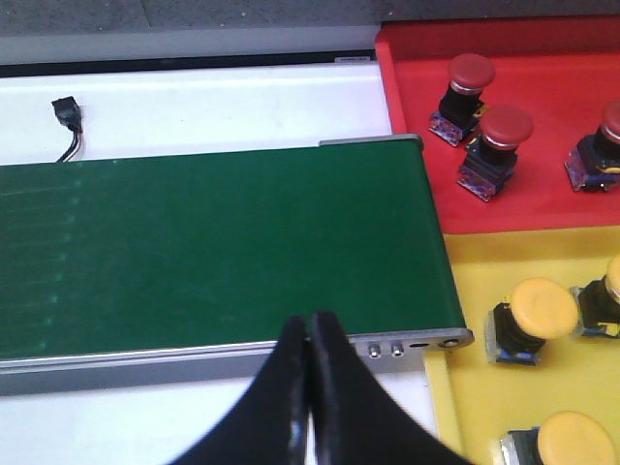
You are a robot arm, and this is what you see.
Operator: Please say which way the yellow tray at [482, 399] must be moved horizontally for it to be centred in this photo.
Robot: Left
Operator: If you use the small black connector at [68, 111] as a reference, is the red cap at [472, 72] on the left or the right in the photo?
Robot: Right
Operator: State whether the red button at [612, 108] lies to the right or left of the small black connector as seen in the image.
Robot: Right
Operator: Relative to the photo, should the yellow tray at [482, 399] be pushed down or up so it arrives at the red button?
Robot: Up
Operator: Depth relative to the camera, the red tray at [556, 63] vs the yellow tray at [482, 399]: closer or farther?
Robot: Farther
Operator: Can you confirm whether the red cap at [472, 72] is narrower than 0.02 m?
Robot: No
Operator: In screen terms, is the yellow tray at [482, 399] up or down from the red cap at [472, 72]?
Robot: Down
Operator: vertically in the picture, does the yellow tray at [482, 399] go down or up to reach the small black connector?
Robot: Up
